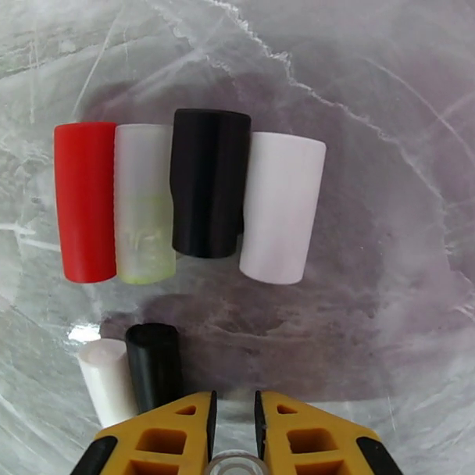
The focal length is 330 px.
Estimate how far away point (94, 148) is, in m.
0.067
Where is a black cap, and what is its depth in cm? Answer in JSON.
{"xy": [211, 139], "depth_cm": 6.4}
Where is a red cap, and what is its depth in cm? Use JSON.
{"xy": [83, 145], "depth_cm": 6.6}
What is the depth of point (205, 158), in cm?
6.6
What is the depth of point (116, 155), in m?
0.070
